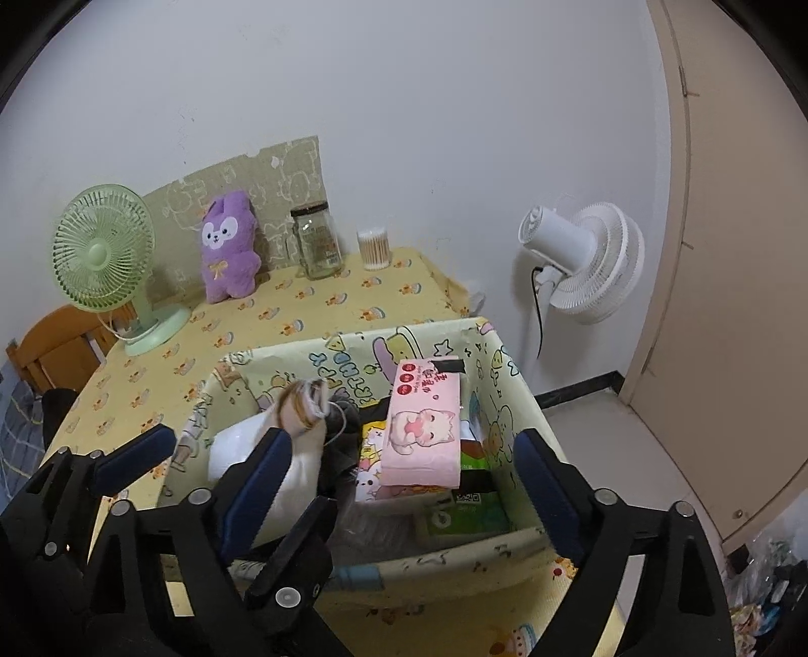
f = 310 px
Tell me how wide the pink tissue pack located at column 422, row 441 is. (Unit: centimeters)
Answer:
4.0 cm
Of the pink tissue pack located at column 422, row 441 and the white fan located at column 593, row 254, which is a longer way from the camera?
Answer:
the white fan
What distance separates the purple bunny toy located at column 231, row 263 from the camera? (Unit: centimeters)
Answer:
52.1 cm
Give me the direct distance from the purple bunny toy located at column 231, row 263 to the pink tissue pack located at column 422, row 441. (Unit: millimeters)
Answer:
540 mm
